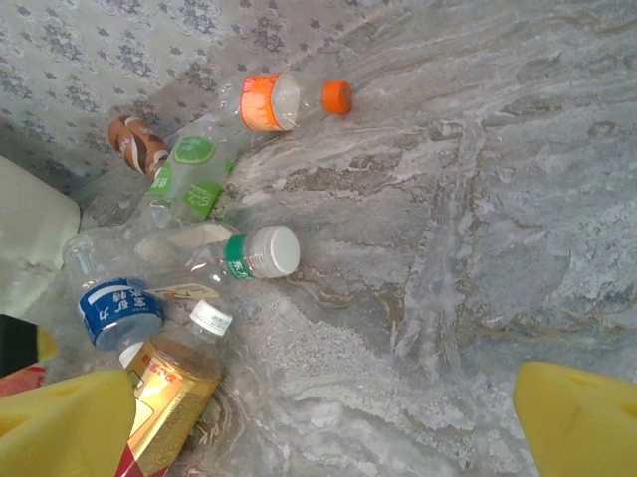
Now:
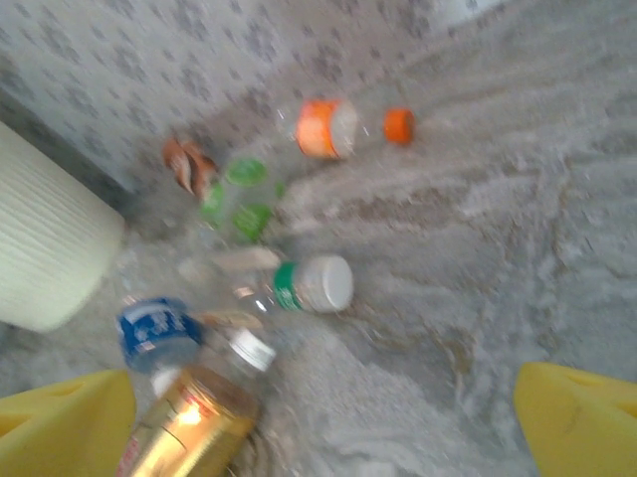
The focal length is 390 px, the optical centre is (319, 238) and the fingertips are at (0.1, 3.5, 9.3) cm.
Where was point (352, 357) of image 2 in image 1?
[302, 316]
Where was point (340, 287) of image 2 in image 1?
[287, 254]
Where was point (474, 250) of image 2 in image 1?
[405, 211]
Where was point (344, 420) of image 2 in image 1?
[297, 372]
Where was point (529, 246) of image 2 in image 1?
[450, 205]
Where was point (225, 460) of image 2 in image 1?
[192, 417]
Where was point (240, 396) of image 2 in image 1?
[202, 360]
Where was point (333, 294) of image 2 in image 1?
[280, 261]
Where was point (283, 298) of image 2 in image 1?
[234, 268]
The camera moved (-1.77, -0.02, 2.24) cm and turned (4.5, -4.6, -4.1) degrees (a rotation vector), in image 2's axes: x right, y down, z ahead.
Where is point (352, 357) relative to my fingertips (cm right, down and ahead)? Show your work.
Match in image 1: (302, 316)
Lens distortion: small
Without the rotation = (302, 316) rotated by (-4.5, 4.6, 4.1) degrees = (327, 348)
Disparity in x = 327 - 352 = -25 px
Pixels from centre = 327 - 319 = 8 px
Depth = (focal length * move right - pixels from centre * move ahead) / disparity = (390 * (-1.77) - 8 * 2.24) / (-25) = (-690.3 - 17.92) / (-25) = -708.22 / (-25) = 28.3 cm
Right of the camera = (x - centre x) * depth / focal length = (352 - 319) * 28.3 / 390 = 2.4 cm
Down from the camera = (y - centre y) * depth / focal length = (357 - 238) * 28.3 / 390 = 8.6 cm
Offset = (right, down, depth) - fingertips = (2.4, 8.6, 28.3) - (0.1, 3.5, 9.3) = (2.3, 5.1, 19.0) cm
Between the fingers? no
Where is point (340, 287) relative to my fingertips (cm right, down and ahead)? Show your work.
Match in image 1: (287, 254)
Lens distortion: small
Without the rotation = (287, 254) rotated by (-4.5, 4.6, 4.1) degrees = (316, 284)
Disparity in x = 316 - 340 = -24 px
Pixels from centre = 316 - 319 = -3 px
Depth = (focal length * move right - pixels from centre * move ahead) / disparity = (390 * (-1.77) - (-3) * 2.24) / (-24) = (-690.3 - (-6.72)) / (-24) = -683.58 / (-24) = 28.5 cm
Right of the camera = (x - centre x) * depth / focal length = (340 - 319) * 28.5 / 390 = 1.5 cm
Down from the camera = (y - centre y) * depth / focal length = (287 - 238) * 28.5 / 390 = 3.6 cm
Offset = (right, down, depth) - fingertips = (1.5, 3.6, 28.5) - (0.1, 3.5, 9.3) = (1.4, 0.1, 19.2) cm
Between the fingers? no
